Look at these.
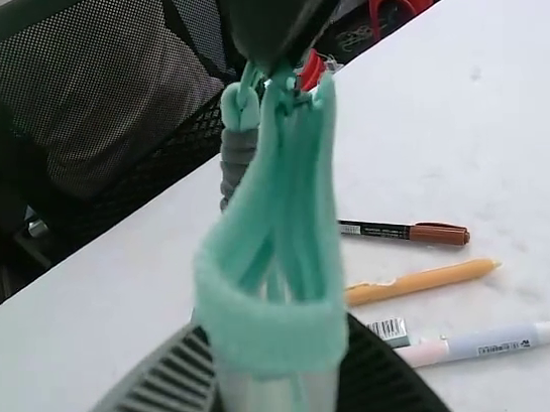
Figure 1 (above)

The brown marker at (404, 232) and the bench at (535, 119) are 6.6 inches apart.
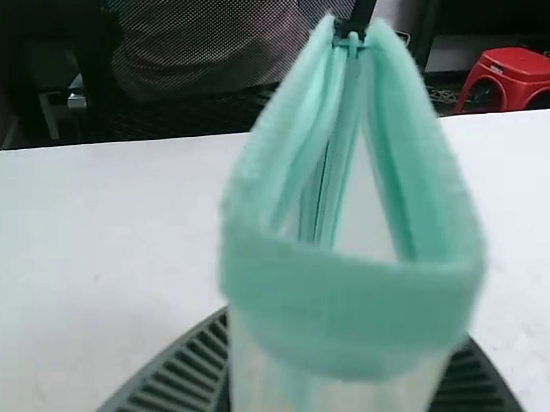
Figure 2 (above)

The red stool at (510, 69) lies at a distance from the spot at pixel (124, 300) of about 82.2 inches.
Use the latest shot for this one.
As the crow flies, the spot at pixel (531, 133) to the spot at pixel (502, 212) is 7.4 inches.
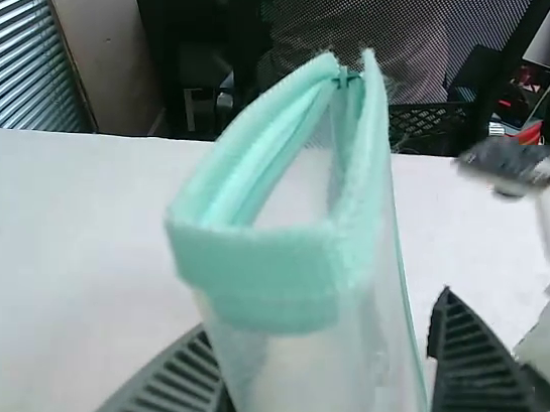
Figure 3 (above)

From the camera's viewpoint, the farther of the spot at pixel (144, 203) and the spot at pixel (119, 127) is the spot at pixel (119, 127).
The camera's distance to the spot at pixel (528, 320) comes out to 12.9 inches.
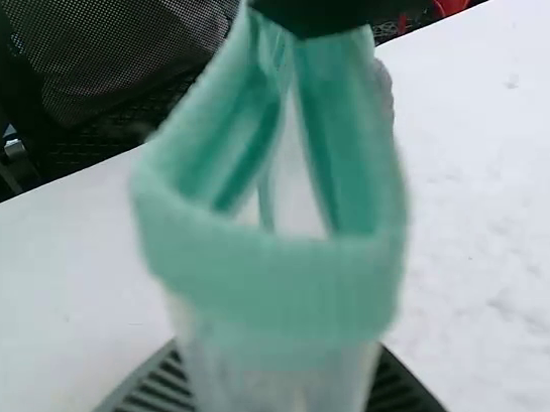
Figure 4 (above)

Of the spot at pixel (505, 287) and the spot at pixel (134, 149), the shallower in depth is the spot at pixel (505, 287).
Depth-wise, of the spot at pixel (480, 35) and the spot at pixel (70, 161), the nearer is the spot at pixel (480, 35).
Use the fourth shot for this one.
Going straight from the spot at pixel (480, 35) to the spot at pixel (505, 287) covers 14.6 inches.
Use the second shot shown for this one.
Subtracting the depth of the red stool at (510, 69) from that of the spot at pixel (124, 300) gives -64.2 inches.
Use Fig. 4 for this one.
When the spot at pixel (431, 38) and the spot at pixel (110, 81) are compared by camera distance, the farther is the spot at pixel (110, 81).
